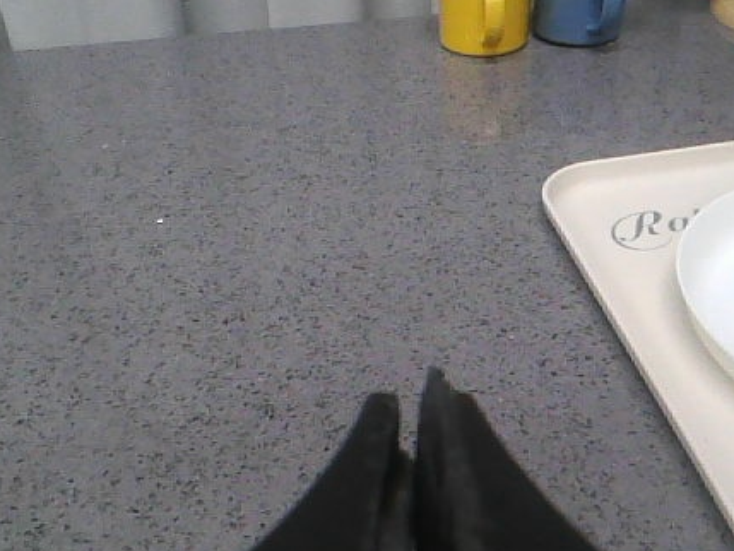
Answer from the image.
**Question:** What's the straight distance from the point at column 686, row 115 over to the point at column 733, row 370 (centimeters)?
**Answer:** 25.0

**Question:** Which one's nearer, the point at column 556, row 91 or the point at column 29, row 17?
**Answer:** point at column 556, row 91

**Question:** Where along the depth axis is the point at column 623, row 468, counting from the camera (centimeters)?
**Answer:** 29.4

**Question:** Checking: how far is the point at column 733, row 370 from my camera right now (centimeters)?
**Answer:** 31.4

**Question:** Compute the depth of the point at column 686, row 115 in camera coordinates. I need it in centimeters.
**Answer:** 51.5

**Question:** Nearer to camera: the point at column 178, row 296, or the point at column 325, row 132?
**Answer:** point at column 178, row 296

